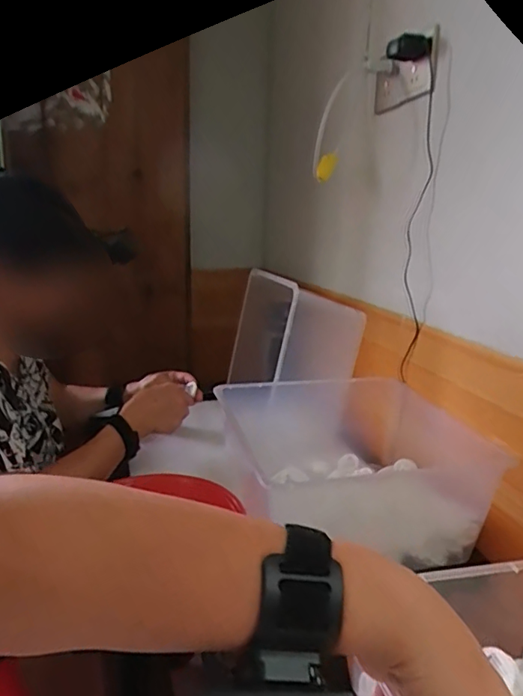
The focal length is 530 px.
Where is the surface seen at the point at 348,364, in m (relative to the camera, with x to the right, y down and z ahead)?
(0.141, 0.026, 0.855)

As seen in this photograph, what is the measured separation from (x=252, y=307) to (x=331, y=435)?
1.053 feet

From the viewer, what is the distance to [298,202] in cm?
149.4

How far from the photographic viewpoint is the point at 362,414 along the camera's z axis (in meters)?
0.851

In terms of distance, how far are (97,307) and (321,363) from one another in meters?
0.497

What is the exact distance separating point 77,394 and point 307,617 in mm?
883

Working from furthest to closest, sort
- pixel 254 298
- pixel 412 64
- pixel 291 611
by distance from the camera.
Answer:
pixel 254 298 > pixel 412 64 > pixel 291 611

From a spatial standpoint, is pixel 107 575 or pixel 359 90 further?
pixel 359 90

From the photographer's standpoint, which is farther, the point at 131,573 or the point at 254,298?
the point at 254,298

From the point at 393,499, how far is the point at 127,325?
0.792 m

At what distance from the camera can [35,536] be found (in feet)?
0.729

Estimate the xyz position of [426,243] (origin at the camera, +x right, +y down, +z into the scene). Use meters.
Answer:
(0.240, -0.152, 0.763)

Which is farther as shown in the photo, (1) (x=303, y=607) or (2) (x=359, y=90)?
(2) (x=359, y=90)

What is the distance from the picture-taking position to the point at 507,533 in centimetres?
59.3

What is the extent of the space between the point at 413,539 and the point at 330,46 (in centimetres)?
116.0

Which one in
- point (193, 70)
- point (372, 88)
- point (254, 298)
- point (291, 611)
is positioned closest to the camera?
point (291, 611)

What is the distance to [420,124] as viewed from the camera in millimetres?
750

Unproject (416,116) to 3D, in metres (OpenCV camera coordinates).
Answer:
(0.227, -0.341, 0.772)

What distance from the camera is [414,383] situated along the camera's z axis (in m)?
0.800

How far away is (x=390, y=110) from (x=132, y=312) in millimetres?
677

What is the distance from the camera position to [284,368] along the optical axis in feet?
2.679

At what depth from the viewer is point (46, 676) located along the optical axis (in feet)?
2.745

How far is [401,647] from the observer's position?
0.227 metres
